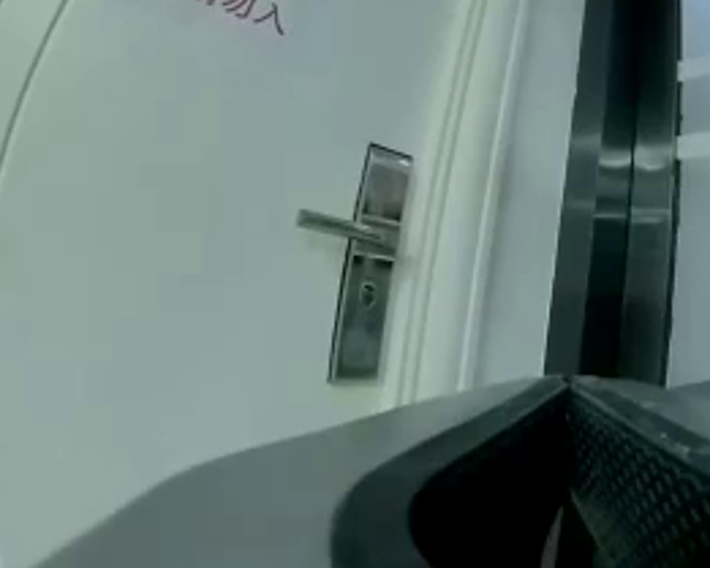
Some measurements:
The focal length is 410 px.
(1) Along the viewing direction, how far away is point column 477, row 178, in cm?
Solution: 58.9 cm
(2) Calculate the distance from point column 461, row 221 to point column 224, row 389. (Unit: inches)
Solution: 14.8 in
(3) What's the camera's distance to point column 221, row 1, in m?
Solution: 0.478 m
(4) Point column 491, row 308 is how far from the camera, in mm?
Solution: 641 mm
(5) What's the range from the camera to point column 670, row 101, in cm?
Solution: 59.2 cm
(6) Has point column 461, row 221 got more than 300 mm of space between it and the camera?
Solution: yes
